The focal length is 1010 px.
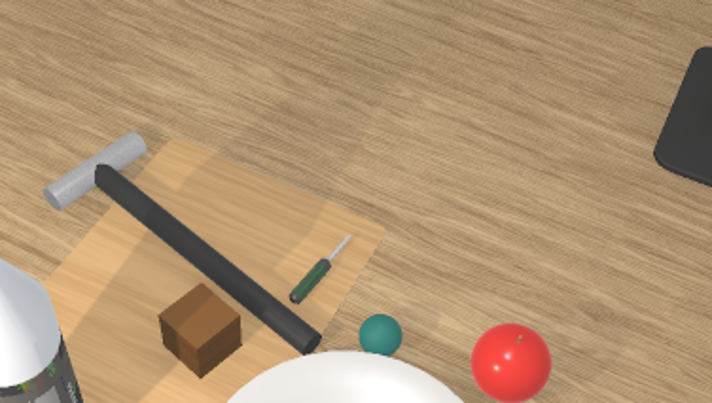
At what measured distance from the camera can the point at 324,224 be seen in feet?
3.332

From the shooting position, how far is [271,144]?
3.550 ft

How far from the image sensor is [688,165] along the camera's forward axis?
1.084 meters

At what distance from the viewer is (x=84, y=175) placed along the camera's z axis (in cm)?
100.6

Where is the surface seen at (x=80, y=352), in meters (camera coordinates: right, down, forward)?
(-0.247, 0.136, 0.904)

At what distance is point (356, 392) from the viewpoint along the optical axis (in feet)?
2.893

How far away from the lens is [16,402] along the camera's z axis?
0.728m

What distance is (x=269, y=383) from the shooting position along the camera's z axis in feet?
2.866

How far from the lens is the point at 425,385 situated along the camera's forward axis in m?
0.880

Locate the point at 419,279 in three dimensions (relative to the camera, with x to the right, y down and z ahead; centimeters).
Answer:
(6.2, 7.5, 97.9)
